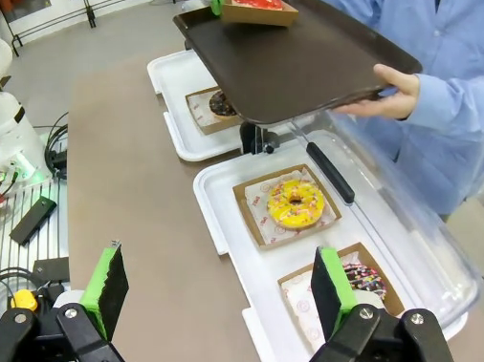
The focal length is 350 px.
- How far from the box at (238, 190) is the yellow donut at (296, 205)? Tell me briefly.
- From the yellow donut at (296, 205) to the box at (238, 190) it is 10.5 cm.
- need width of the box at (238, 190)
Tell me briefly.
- The box at (238, 190) is approximately 14.7 cm in width.
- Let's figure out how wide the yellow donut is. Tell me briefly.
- To grasp the yellow donut, the gripper must open about 9.0 cm.
